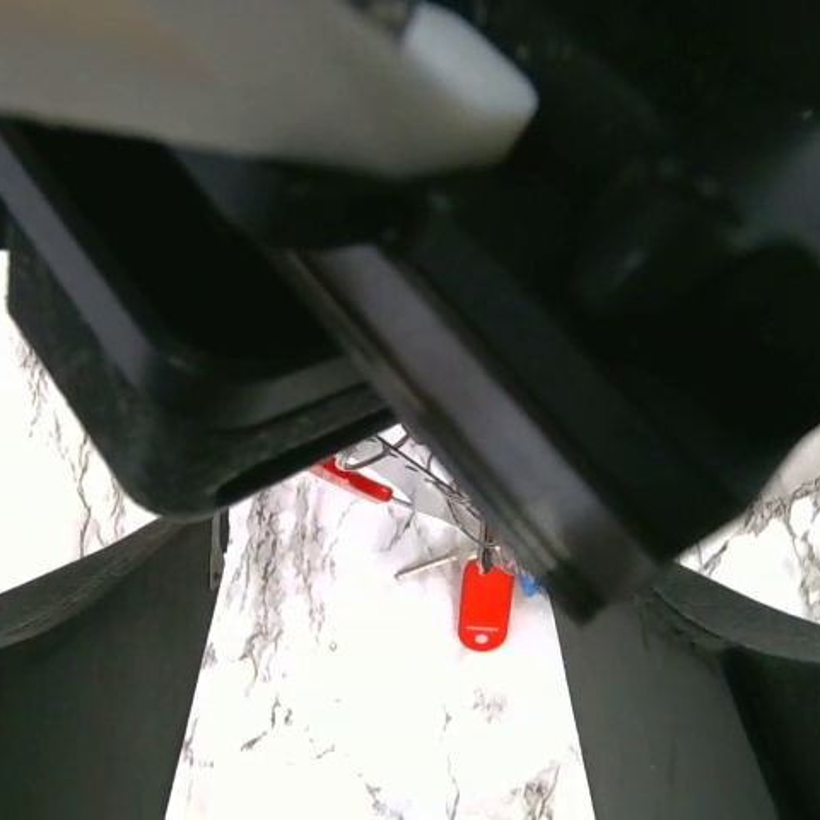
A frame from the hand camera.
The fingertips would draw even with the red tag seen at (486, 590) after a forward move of 0.05 m.
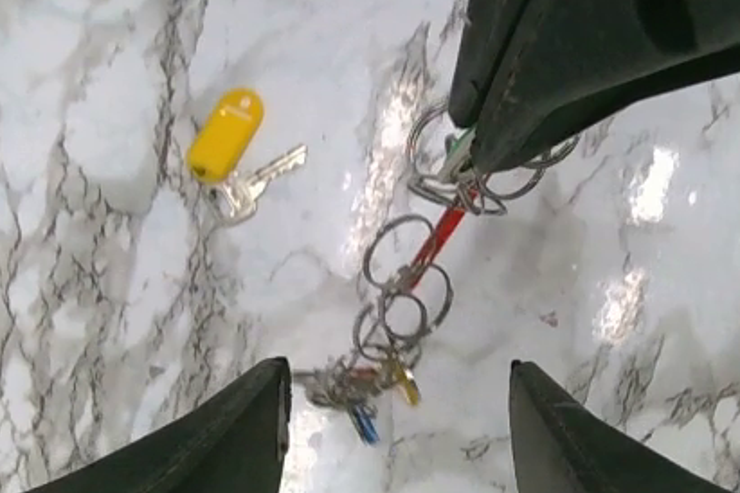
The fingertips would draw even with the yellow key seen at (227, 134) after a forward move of 0.19 m.
